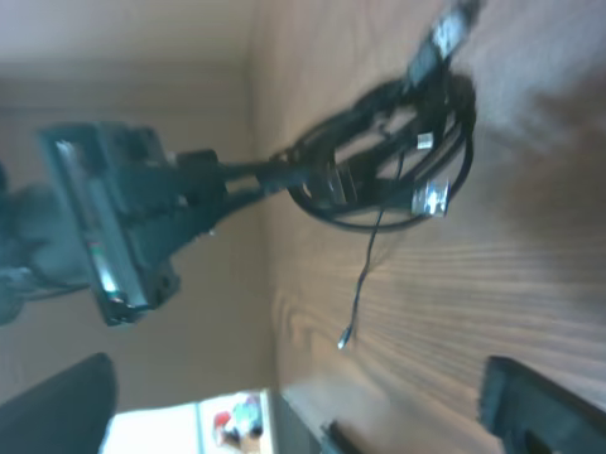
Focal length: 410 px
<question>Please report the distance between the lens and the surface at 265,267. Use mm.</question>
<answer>977 millimetres</answer>
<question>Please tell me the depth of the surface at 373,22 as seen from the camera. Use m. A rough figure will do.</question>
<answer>0.34 metres</answer>
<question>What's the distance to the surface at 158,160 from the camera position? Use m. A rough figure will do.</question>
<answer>0.24 metres</answer>
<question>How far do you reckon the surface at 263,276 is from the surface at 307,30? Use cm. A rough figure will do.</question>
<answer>59 centimetres</answer>
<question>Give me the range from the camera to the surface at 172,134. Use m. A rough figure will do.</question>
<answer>0.97 metres</answer>
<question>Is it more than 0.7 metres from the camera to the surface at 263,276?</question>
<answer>yes</answer>
